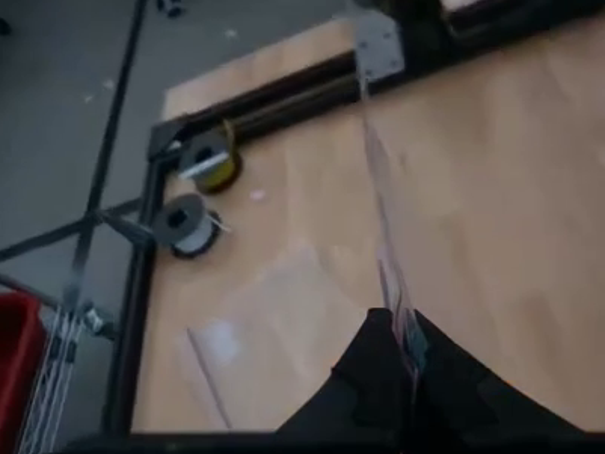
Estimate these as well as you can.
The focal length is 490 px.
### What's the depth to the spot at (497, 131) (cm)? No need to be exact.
47

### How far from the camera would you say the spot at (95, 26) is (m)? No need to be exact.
3.00

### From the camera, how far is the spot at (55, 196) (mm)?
2191

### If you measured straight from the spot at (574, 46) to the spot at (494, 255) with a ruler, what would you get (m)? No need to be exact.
0.26

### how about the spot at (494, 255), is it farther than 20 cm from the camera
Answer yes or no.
Yes.

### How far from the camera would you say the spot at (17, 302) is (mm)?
1253

